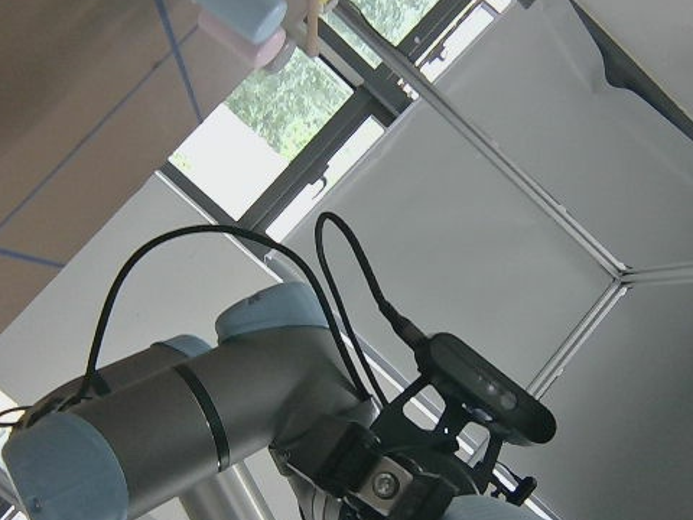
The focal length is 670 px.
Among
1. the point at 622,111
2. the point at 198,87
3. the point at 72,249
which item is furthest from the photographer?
the point at 622,111

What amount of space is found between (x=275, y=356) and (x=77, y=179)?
0.745 m

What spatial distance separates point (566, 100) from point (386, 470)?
2.794 metres

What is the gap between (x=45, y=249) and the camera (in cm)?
120.6

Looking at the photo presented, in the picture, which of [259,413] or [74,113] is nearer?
[259,413]

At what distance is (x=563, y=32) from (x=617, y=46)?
10.09 inches

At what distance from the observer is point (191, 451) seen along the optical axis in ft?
1.417

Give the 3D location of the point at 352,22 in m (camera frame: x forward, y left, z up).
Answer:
(1.441, -0.015, 0.500)

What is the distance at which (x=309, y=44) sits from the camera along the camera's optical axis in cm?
90.6

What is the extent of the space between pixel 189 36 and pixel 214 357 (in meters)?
0.714

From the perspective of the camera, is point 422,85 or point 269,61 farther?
point 422,85

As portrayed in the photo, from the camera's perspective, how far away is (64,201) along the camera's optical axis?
111.9 cm

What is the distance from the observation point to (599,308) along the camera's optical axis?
148.3cm

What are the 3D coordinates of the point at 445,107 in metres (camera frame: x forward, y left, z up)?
(1.474, -0.216, 0.332)

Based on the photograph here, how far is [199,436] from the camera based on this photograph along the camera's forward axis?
0.437 m

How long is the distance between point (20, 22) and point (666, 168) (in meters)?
2.730

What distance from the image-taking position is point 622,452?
2586 mm

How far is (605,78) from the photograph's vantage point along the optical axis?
112.63 inches

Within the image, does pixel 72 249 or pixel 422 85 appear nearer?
pixel 72 249

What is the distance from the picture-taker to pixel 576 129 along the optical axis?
280.7 centimetres

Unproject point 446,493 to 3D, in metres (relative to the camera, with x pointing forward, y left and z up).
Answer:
(0.276, -0.042, -0.098)

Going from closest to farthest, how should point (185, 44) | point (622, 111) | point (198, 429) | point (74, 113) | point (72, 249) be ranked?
point (198, 429) → point (74, 113) → point (185, 44) → point (72, 249) → point (622, 111)

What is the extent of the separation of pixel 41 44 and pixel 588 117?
8.231 feet
